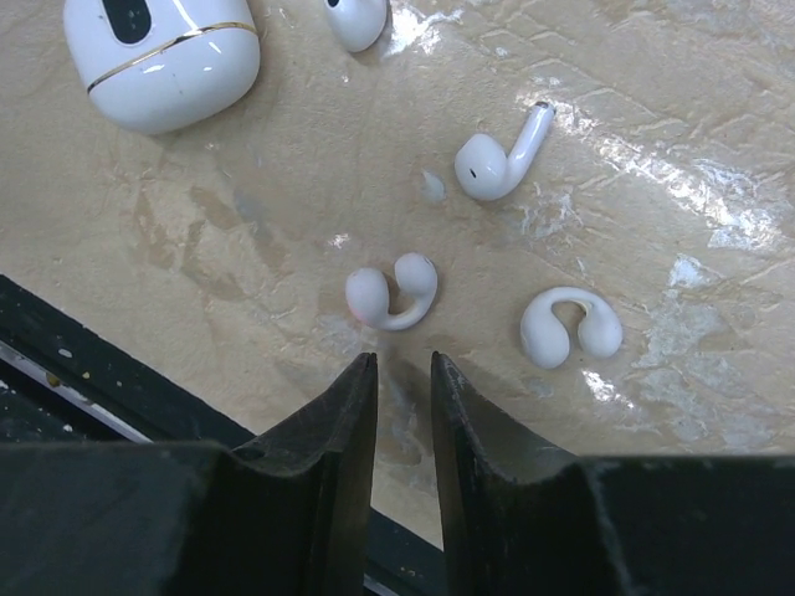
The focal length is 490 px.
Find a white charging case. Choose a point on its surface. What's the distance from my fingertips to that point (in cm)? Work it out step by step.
Where the fingertips would meet: pixel (402, 364), depth ≈ 14.9 cm
White charging case: pixel (162, 65), depth ≈ 12.9 cm
Forward = object depth − fingertip depth = 12.9 − 14.9 = -2.0 cm
Right of the fingertips ≈ -6.4 cm
Down from the fingertips ≈ -8.2 cm
Distance = √(forward² + right² + down²) = √((-2.0)² + (-6.4)² + (-8.2)²) = 10.6 cm
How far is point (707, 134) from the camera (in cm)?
12.9
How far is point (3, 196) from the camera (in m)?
0.18
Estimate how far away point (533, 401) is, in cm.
15.5
